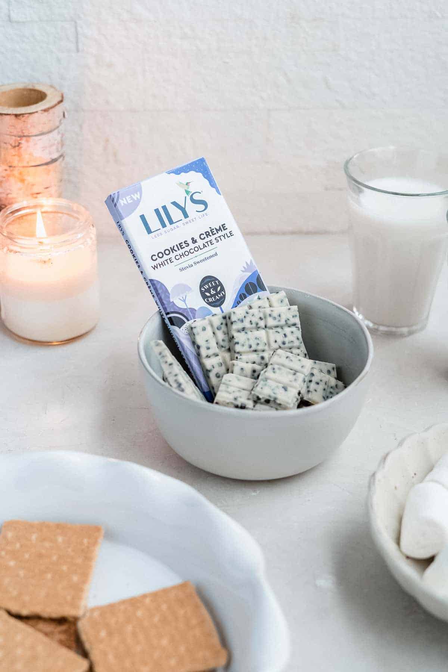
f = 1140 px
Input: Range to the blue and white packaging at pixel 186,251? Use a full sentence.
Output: The distance between the lens and the blue and white packaging at pixel 186,251 is 86 cm.
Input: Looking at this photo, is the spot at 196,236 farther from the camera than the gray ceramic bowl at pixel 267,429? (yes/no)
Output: yes
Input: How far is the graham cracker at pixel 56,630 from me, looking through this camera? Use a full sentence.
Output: Seen from the camera, the graham cracker at pixel 56,630 lies at a depth of 69 cm.
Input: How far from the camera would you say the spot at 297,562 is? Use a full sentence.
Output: Seen from the camera, the spot at 297,562 lies at a depth of 75 cm.
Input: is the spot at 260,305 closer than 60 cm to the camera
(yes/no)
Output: no
